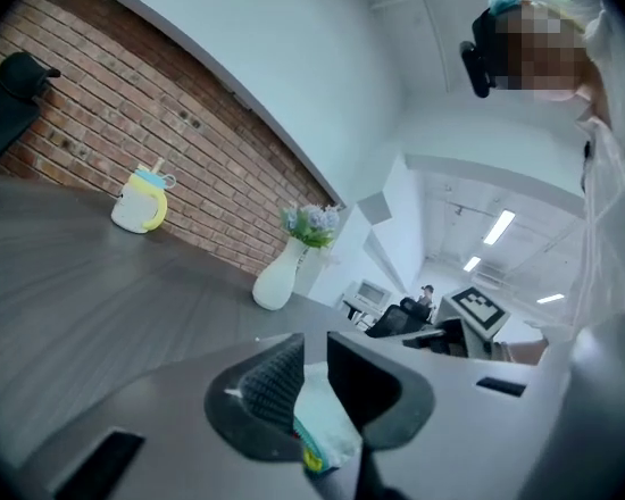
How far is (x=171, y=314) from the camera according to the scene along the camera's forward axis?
0.206 metres

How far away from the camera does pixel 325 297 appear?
1.417 m

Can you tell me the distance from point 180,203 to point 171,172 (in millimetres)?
147

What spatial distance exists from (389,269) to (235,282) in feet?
9.864

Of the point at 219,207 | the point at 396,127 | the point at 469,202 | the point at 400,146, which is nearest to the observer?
the point at 219,207

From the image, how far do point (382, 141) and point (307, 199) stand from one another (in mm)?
945

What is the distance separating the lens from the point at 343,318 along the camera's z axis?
74.9 centimetres

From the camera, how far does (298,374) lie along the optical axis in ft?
0.316

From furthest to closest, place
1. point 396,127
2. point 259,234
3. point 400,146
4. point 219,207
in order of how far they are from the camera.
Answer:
point 396,127, point 400,146, point 259,234, point 219,207

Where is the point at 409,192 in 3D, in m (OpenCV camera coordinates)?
(1.440, -0.856, 2.285)

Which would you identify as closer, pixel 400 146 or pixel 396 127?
pixel 400 146

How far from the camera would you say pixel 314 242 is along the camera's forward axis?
437 mm

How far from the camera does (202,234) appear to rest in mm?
775

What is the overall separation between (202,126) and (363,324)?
130.35 inches

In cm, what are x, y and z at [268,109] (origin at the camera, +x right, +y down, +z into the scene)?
(-20.5, -65.7, 66.0)

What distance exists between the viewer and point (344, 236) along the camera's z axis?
1321 mm

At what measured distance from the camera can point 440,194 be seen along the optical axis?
2632mm

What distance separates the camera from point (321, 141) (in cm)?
93.6

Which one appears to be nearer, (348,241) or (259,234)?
(259,234)

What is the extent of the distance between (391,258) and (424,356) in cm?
271.2

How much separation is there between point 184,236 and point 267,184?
52.4 centimetres

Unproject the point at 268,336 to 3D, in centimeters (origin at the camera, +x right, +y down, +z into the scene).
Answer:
(-8.6, 17.0, 31.0)

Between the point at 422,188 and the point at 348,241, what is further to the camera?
the point at 422,188
